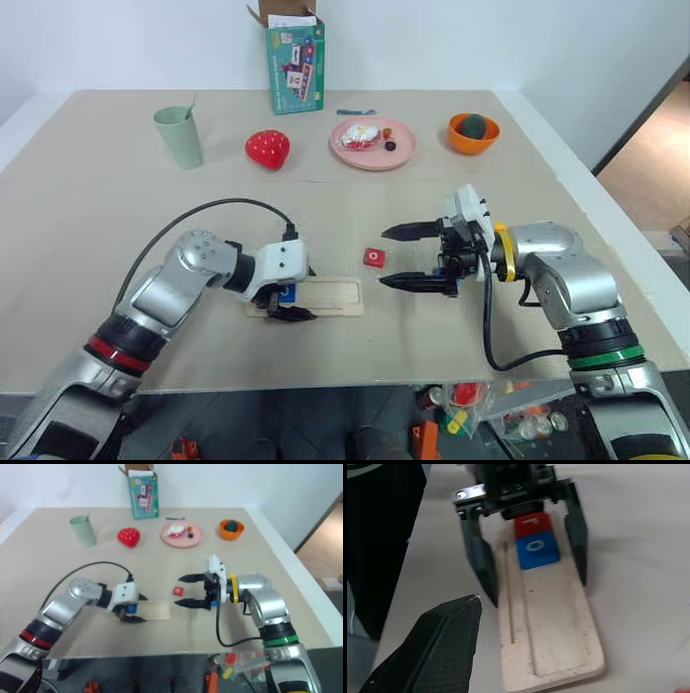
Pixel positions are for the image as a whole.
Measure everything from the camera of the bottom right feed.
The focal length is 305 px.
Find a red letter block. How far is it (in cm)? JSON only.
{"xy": [527, 526], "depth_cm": 26.1}
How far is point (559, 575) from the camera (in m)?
0.232
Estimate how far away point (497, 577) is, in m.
0.232
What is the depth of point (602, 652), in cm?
18.7
